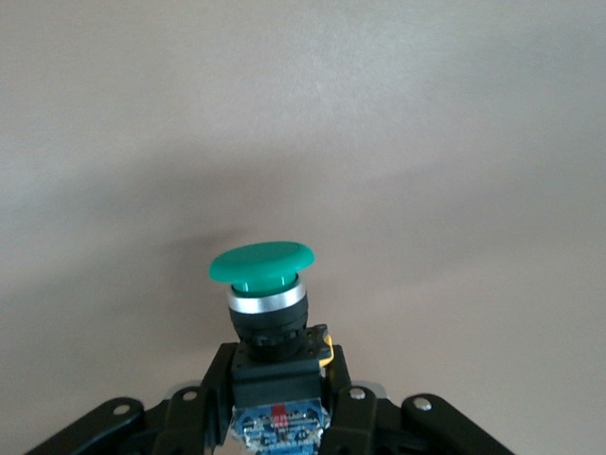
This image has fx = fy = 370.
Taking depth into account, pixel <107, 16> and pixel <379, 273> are 23.1 cm apart.
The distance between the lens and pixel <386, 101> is 23.0 cm.
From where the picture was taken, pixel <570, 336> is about 29.1 cm away.
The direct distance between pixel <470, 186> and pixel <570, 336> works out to 15.8 cm.
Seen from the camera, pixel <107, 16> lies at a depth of 20.6 cm.
